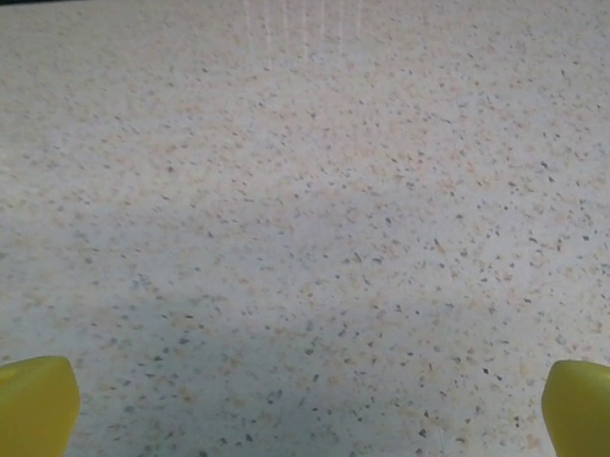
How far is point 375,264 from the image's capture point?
0.225m

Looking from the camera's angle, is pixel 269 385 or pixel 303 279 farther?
pixel 303 279

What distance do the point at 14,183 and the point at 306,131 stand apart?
6.81 inches

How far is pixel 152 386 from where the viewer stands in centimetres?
19.0

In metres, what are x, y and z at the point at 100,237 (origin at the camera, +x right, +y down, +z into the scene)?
(-0.104, 0.005, 0.241)

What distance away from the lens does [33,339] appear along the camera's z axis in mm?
206

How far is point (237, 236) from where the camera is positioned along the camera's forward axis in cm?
23.9

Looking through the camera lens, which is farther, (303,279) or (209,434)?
(303,279)

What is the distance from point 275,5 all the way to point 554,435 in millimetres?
396

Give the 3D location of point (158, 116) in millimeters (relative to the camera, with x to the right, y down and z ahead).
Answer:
(-95, -73, 306)

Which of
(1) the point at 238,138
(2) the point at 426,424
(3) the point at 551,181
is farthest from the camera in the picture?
(1) the point at 238,138

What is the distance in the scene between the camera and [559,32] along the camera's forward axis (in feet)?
1.180

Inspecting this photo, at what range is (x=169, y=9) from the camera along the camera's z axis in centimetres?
40.7

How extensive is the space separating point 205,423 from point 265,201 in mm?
116

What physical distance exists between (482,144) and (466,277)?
0.097m

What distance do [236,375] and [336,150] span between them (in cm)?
14.3

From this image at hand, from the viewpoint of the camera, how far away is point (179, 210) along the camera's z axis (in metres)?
0.251

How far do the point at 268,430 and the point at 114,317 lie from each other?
0.282 ft

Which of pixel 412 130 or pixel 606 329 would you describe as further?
pixel 412 130

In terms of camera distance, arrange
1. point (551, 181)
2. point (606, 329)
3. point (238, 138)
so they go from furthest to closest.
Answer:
point (238, 138) > point (551, 181) > point (606, 329)

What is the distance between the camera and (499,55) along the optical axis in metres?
0.340

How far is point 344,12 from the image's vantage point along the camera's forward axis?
391mm

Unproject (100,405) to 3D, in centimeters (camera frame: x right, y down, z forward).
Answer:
(-8.0, 6.9, 18.6)
